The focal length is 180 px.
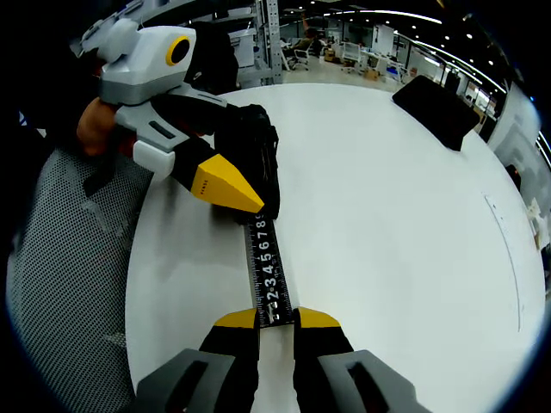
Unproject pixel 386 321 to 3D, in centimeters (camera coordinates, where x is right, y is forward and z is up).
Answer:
(9.0, 11.3, -8.5)

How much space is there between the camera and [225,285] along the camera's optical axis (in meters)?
0.14

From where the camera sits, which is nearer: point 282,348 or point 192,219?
point 282,348

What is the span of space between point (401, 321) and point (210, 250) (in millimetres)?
182

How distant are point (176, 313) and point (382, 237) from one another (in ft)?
0.65

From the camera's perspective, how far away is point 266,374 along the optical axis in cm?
9.9

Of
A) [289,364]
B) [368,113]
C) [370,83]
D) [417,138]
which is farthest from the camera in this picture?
[370,83]

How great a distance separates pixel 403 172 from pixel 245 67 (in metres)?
1.10

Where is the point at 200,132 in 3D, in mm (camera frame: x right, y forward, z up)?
(-87, 177, 96)

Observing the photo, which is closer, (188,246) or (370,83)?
(188,246)

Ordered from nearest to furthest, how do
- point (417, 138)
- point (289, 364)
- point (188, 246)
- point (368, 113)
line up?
point (289, 364) < point (188, 246) < point (417, 138) < point (368, 113)

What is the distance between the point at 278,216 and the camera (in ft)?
0.55

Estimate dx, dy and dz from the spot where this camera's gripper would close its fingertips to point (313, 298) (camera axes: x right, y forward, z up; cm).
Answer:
(2.4, 0.4, 0.0)

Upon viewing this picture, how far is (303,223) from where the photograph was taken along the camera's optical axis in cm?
16.4

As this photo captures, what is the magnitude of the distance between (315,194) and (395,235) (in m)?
0.09

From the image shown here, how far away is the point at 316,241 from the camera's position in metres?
0.15

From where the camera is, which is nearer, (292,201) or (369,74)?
(292,201)

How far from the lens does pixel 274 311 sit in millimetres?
105

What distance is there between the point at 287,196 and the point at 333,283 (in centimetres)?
9.3

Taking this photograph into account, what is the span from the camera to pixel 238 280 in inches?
5.51

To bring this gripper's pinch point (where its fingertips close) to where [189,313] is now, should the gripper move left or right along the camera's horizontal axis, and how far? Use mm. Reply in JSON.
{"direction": "left", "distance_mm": 77}

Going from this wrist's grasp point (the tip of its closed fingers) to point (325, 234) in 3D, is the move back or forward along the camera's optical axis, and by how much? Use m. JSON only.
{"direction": "forward", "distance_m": 0.031}

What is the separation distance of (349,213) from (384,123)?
236 mm

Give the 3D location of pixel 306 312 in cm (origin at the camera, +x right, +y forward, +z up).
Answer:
(1.8, 9.6, -5.5)

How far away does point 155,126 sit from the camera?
9.6 centimetres

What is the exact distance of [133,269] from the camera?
0.476ft

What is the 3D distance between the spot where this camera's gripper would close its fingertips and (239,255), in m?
0.05
